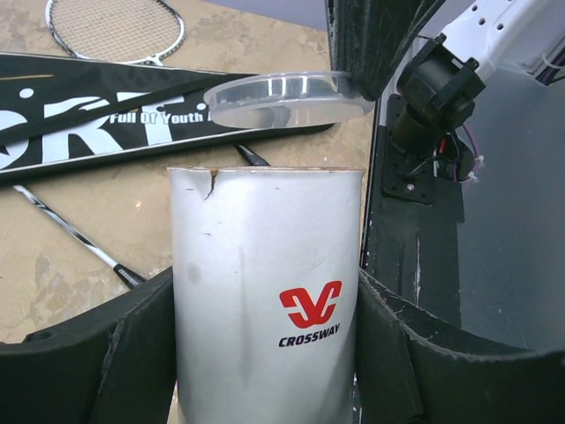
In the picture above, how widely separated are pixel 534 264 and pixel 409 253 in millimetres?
165

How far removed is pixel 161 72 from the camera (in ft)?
1.588

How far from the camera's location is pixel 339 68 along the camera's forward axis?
0.108 m

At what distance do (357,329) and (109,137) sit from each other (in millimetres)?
400

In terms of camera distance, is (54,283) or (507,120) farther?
(507,120)

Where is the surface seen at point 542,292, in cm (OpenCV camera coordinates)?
(30.4, 9.3, 40.7)

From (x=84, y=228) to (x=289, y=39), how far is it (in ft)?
1.507

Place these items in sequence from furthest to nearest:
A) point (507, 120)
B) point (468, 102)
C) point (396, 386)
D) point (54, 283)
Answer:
point (507, 120) > point (468, 102) > point (54, 283) > point (396, 386)

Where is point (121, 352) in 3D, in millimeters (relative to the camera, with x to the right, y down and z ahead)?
(-39, 32, 80)

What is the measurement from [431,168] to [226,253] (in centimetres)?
45.3

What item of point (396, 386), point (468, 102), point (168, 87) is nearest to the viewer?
point (396, 386)

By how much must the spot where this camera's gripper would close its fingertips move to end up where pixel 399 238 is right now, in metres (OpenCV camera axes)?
(0.144, 0.005, 0.271)

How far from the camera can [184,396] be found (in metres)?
0.104

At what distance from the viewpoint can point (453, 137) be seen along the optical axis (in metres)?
0.488

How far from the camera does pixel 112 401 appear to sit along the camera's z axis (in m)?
0.076

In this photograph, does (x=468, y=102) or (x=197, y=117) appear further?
(x=197, y=117)

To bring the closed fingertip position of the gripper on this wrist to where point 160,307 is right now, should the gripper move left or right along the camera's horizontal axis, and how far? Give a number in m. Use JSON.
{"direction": "left", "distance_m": 0.031}

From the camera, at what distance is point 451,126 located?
40.0cm

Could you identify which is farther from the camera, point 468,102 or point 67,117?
point 67,117

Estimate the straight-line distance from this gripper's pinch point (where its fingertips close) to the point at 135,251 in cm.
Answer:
27.4

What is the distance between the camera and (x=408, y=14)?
10.5 cm

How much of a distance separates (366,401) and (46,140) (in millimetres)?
447

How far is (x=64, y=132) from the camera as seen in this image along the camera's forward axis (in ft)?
1.331

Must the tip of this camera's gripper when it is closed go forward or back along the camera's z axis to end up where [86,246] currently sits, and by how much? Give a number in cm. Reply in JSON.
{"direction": "forward", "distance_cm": 21.8}

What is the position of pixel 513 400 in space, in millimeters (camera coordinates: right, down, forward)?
(30, 24, 45)

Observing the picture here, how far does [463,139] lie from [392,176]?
0.517ft

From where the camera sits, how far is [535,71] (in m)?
0.634
